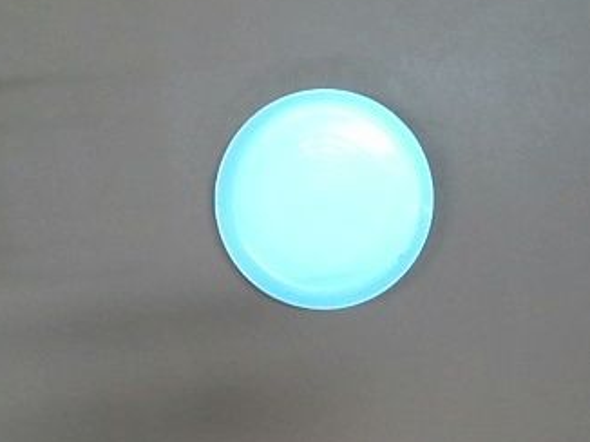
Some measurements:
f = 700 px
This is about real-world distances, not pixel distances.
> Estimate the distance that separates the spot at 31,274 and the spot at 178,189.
about 0.153m
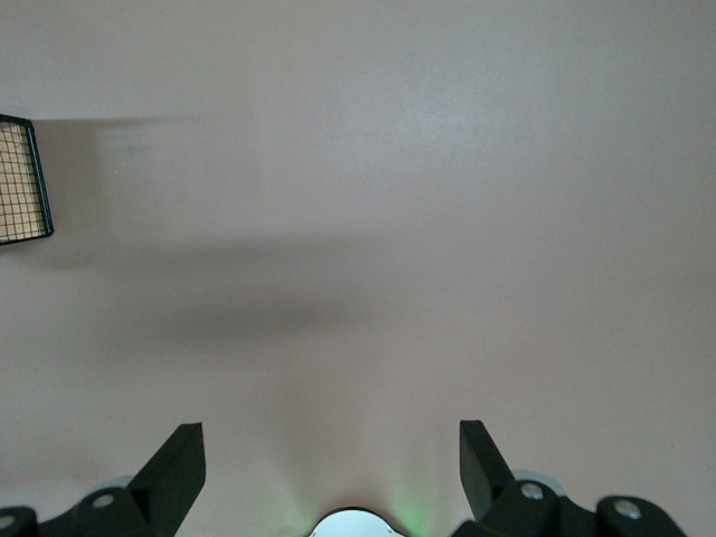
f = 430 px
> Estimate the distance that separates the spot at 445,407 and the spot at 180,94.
about 0.589m
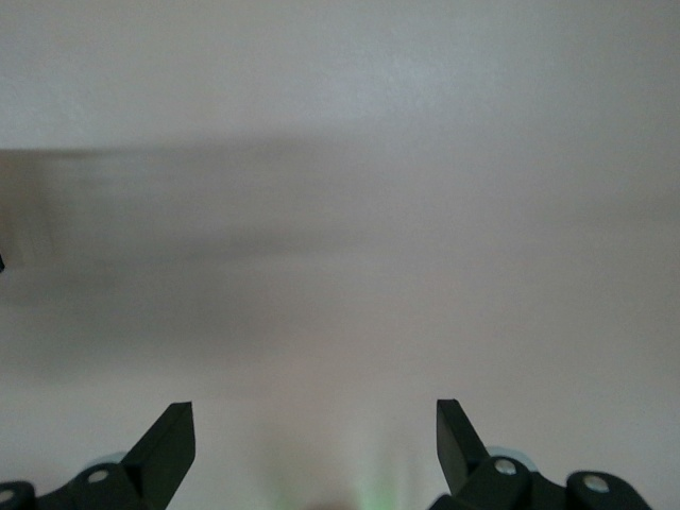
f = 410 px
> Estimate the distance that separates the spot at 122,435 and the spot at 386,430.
about 0.416m
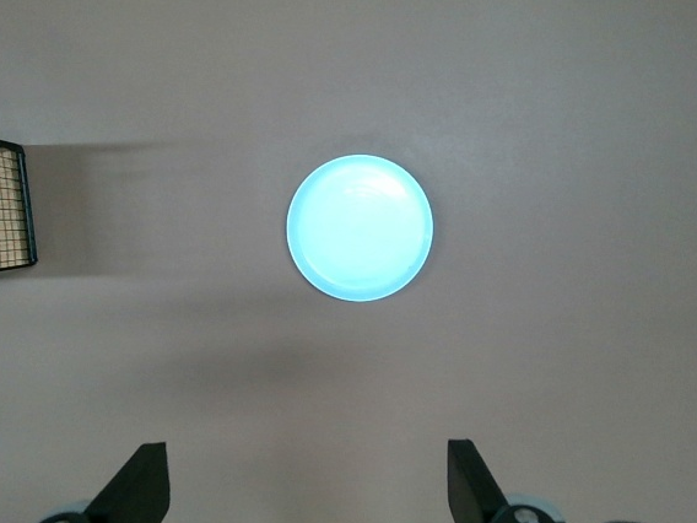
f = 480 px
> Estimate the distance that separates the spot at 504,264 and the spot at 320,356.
about 0.272m
